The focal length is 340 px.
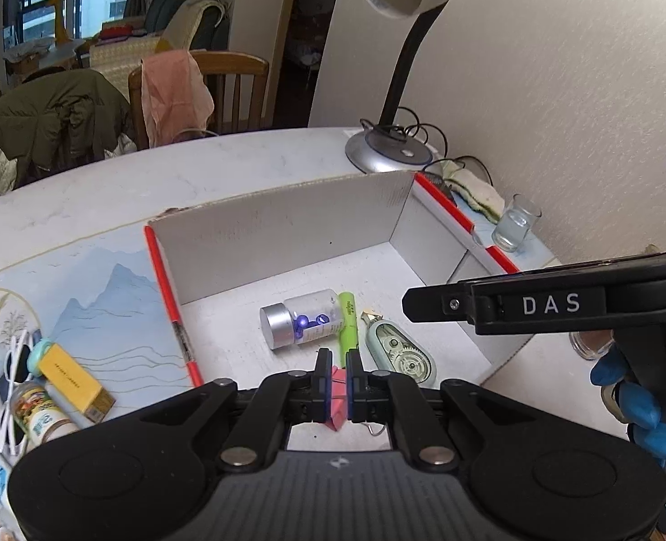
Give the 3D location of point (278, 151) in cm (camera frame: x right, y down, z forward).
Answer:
(-9.1, -19.9, 53.6)

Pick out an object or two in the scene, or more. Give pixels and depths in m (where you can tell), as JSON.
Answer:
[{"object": "yellow carton", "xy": [76, 377], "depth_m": 0.204}, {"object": "spice jar", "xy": [37, 418]}, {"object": "correction tape dispenser", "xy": [398, 354], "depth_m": 0.304}, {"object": "clip", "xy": [337, 399]}]

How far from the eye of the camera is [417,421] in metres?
0.071

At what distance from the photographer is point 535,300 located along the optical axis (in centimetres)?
9.6

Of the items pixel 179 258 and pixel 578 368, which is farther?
pixel 578 368

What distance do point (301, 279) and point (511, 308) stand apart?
0.271 m

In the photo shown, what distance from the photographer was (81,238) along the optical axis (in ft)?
1.091

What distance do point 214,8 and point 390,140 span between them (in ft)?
5.371

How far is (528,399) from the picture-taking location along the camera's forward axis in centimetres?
31.2

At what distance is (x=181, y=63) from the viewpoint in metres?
0.803

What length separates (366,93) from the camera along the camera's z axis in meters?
0.882

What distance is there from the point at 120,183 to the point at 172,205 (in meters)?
0.107

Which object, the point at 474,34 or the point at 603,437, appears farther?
the point at 474,34

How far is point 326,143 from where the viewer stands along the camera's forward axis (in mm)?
590

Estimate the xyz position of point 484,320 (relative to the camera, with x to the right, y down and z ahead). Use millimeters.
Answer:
(57, 18, 117)

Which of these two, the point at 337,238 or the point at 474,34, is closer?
the point at 337,238

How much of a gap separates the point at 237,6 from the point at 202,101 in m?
1.054

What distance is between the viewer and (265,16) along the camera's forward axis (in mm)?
1543
